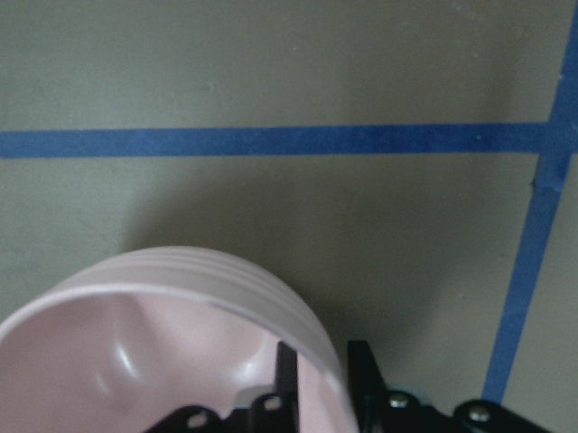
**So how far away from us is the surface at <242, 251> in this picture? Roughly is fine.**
It's 16 centimeters away.

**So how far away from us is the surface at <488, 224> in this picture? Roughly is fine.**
It's 15 centimeters away.

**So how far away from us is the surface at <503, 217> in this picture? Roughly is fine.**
It's 15 centimeters away.

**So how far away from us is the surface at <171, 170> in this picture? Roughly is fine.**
It's 15 centimeters away.

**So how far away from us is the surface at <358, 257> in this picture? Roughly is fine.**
It's 16 centimeters away.

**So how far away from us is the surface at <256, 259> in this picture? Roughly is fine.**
It's 16 centimeters away.

